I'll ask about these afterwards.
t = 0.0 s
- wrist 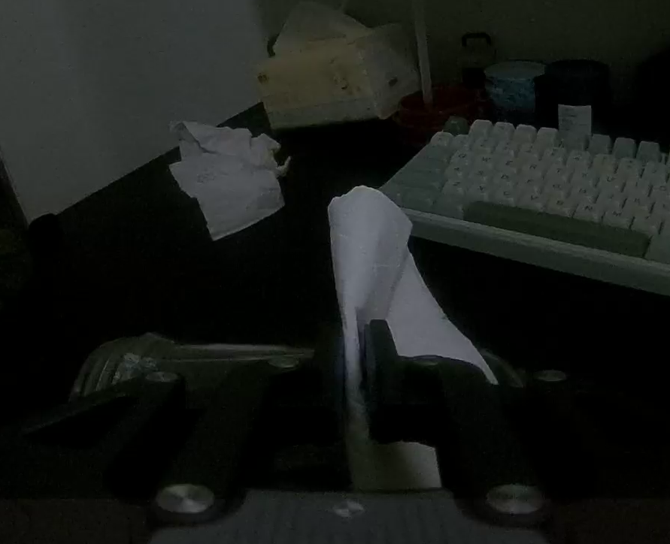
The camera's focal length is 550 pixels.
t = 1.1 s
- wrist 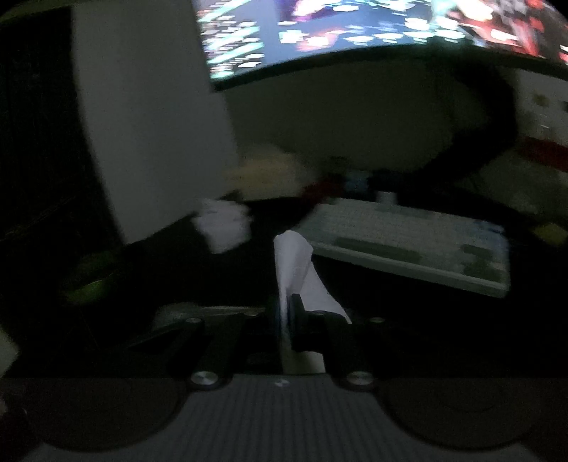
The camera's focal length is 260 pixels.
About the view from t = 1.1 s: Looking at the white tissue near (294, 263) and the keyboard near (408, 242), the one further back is the keyboard.
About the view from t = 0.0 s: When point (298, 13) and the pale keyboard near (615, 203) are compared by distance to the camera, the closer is the pale keyboard near (615, 203).
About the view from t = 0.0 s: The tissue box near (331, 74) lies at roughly 52.1cm from the camera.
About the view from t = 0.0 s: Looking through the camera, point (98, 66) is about 101.1cm away.
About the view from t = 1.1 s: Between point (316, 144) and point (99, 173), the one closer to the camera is point (316, 144).
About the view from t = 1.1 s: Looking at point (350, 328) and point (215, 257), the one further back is point (215, 257).
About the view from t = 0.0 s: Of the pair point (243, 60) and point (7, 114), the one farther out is point (7, 114).
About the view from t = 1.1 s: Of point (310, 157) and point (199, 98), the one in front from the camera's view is point (310, 157).
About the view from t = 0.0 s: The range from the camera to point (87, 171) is 116.5cm.
